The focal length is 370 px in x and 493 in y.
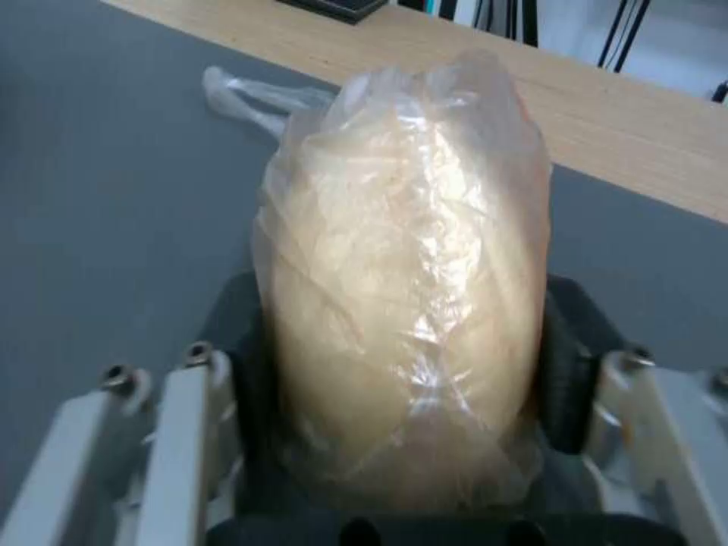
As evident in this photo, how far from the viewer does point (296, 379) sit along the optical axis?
0.094 meters

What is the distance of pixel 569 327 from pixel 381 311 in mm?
51

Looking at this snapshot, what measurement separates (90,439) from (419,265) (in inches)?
2.72

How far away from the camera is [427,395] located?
0.082 meters

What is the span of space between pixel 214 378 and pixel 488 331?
0.063 meters

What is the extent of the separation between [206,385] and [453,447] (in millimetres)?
55

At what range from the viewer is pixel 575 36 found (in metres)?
2.313

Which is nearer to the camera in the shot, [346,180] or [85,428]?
[85,428]

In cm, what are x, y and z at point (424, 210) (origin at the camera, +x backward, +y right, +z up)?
(-8.8, 1.4, 1.1)

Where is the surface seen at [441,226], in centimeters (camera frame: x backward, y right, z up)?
(-8.7, 1.8, 0.8)

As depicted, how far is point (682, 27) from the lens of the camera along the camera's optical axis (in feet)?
6.939

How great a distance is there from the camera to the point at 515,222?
0.298 ft

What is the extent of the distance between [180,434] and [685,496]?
0.294 feet

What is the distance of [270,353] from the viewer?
10.3 cm

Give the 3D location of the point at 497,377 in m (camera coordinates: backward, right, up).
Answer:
(-0.089, 0.031, -0.019)

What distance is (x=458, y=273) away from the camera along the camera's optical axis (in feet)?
0.282

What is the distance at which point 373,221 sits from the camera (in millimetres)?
90

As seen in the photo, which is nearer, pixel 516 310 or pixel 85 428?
pixel 85 428

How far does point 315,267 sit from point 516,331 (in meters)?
0.051

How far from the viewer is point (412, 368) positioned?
0.083 metres
